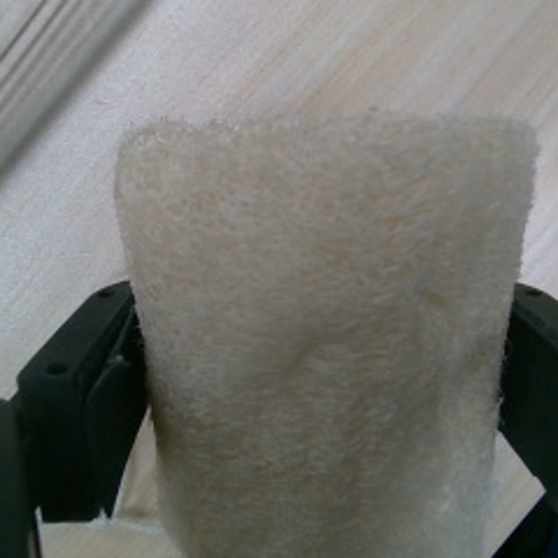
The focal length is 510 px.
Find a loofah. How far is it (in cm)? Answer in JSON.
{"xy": [322, 235], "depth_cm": 6.3}
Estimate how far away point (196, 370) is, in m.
0.073
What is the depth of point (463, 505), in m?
0.081
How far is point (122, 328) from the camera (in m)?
0.083
